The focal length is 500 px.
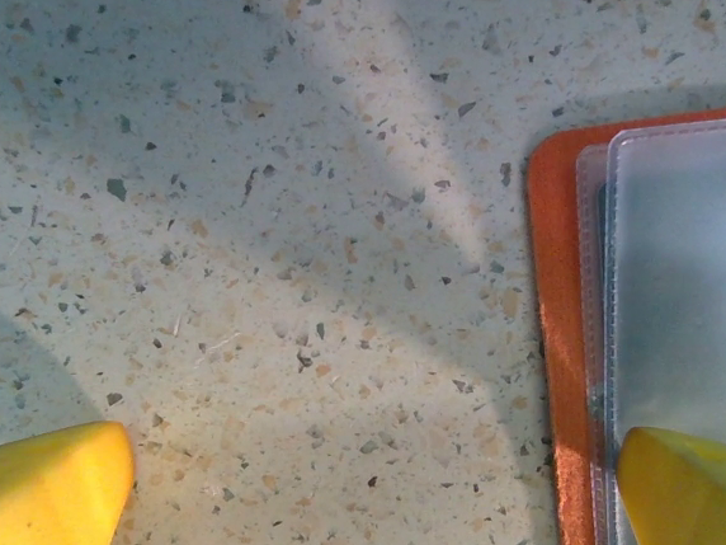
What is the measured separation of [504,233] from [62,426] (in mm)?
93

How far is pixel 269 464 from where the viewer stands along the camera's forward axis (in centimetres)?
9.7

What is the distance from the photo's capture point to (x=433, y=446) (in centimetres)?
9.7

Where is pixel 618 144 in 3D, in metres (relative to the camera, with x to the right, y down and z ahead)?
(0.048, -0.024, 0.091)

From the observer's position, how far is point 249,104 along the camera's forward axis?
0.300ft

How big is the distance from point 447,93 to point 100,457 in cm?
8.9

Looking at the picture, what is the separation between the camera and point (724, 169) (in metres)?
0.091

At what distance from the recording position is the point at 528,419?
0.097m

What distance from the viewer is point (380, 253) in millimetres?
94

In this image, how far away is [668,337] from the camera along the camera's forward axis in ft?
0.310

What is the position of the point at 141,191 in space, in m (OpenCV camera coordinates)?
(-0.041, -0.015, 0.092)

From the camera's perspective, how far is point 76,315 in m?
0.094

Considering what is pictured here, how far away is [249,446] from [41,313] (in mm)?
47

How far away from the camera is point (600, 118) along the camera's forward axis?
9.3 cm

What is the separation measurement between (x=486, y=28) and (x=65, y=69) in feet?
0.256

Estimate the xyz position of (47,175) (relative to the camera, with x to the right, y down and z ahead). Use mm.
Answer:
(-59, -18, 92)

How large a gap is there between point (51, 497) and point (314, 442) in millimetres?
44

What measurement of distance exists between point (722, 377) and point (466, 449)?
2.05 inches
